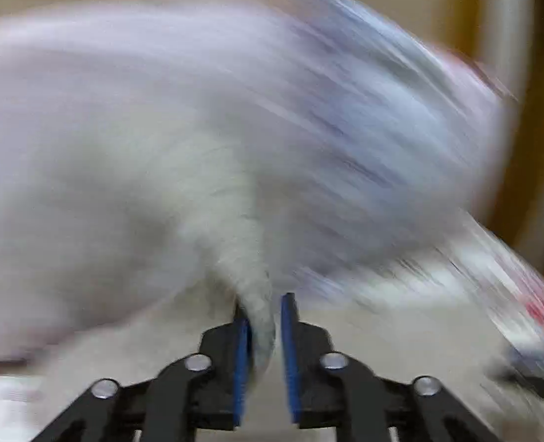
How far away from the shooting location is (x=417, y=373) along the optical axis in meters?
0.285

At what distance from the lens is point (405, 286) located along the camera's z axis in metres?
0.406

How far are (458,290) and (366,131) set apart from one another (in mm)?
313

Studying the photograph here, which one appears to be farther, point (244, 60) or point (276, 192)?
point (276, 192)

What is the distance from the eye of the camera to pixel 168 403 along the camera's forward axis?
0.060m

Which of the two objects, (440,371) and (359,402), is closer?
(359,402)

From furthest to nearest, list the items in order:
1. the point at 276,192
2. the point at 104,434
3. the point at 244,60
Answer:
1. the point at 276,192
2. the point at 244,60
3. the point at 104,434

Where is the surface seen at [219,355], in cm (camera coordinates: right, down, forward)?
(-1.5, 4.0, 8.3)

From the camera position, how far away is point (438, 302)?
0.392 meters

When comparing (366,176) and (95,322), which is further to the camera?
(366,176)

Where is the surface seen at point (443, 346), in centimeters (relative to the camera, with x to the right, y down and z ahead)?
(22.4, 15.9, 32.4)

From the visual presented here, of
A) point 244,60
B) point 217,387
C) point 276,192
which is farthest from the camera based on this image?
point 276,192

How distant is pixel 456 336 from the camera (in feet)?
1.120

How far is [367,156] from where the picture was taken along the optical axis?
1.048 ft

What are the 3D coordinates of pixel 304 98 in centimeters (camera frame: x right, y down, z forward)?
(2.9, -11.0, 25.7)

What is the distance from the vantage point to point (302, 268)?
358mm

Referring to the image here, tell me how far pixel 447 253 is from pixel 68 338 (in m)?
0.596

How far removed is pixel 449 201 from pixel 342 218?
0.223 metres

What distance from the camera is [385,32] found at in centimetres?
25.7

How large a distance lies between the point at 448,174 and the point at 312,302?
27.6 cm

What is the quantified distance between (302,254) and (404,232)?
0.577 feet

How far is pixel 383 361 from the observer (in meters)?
0.296

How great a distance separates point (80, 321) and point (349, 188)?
0.319 m
